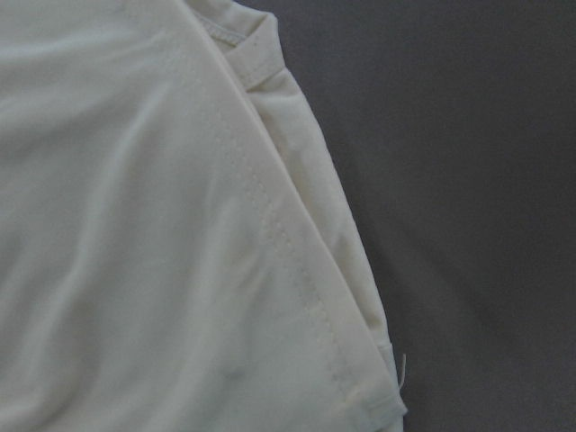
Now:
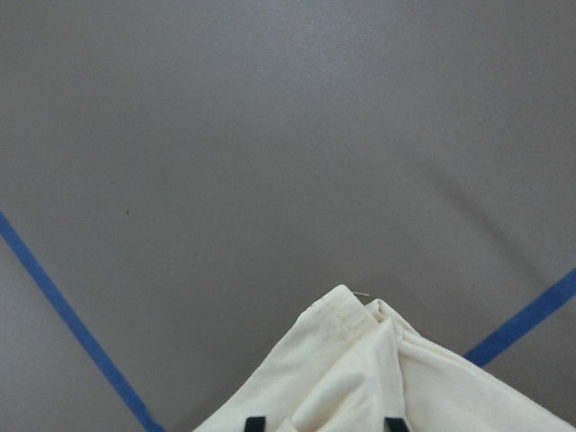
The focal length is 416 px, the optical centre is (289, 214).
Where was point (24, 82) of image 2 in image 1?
out of view
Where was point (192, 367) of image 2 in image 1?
out of view
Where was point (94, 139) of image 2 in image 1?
out of view
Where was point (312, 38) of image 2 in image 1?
out of view
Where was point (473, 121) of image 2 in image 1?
out of view
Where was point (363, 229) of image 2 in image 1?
out of view
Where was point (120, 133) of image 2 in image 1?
out of view
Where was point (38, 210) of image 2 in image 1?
out of view
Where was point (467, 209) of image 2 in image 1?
out of view
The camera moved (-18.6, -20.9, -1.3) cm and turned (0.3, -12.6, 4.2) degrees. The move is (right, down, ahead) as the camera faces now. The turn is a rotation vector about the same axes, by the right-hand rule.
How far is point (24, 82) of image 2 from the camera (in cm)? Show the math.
In image 1: out of view, so can't triangulate
Depth by eye ≈ 27.1 cm
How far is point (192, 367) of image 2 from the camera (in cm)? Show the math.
In image 1: out of view, so can't triangulate
Depth by eye ≈ 23.8 cm
